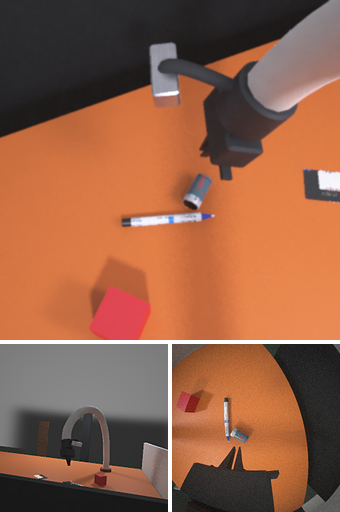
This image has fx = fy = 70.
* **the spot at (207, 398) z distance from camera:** 194mm
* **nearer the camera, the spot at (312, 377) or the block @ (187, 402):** the block @ (187, 402)
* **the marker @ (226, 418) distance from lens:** 202mm
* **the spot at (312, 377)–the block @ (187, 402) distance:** 620mm
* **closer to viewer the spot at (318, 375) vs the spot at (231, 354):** the spot at (231, 354)
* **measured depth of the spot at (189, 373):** 160mm
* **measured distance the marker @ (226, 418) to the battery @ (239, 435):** 62mm
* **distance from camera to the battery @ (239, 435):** 200mm
